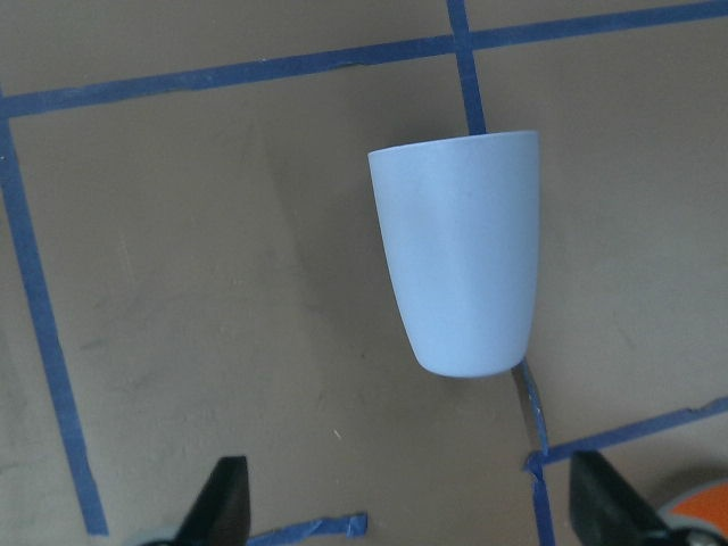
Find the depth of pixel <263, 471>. roughly 28.1 centimeters
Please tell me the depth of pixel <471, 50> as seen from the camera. roughly 28.3 centimeters
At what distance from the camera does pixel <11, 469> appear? roughly 25.8 centimeters
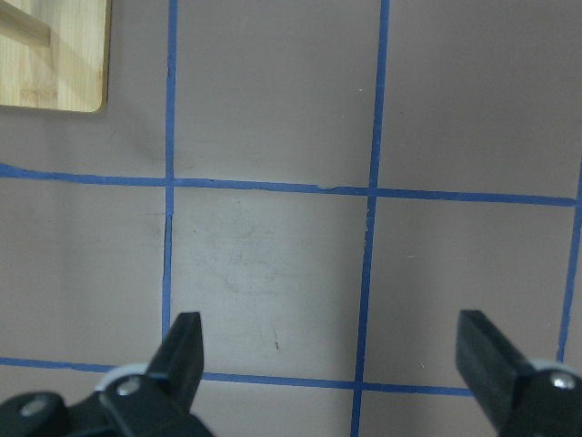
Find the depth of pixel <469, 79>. roughly 47.9 centimeters
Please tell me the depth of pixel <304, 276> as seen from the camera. roughly 49.6 centimeters
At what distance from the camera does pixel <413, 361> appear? roughly 49.7 centimeters
